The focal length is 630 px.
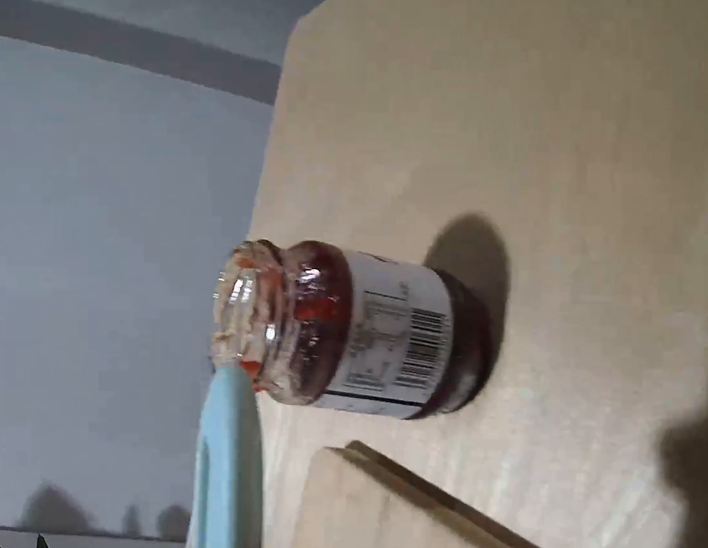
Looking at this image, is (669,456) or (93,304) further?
(93,304)

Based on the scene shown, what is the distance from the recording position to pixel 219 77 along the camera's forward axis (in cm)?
176.0

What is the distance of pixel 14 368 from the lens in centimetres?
155.1

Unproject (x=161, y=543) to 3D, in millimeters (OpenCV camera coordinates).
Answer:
(-557, 802, 1727)

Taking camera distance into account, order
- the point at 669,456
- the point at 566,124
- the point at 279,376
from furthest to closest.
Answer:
1. the point at 566,124
2. the point at 279,376
3. the point at 669,456

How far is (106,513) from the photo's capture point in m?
1.685

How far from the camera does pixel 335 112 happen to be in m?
0.387

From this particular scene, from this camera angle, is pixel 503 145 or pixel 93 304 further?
pixel 93 304

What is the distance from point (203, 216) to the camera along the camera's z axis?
157.9 cm

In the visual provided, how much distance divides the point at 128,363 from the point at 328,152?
147.4 cm

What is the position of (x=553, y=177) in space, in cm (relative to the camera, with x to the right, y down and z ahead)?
(6.7, -3.3, 22.3)

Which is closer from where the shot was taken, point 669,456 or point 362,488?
point 669,456

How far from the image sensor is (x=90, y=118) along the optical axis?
1.441 m

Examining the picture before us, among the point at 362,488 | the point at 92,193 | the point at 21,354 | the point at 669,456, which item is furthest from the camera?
the point at 21,354

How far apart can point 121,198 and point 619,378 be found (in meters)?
1.463

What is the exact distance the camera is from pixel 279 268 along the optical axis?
7.97 inches

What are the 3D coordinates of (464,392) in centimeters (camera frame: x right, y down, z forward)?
(4.1, 4.1, 22.8)

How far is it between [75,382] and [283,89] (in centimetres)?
142.0

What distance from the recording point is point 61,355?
1.605 meters

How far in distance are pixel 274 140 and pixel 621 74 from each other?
304 mm

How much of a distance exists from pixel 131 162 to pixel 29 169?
0.795 feet

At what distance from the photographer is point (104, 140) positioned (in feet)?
4.788

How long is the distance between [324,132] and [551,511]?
0.894 ft
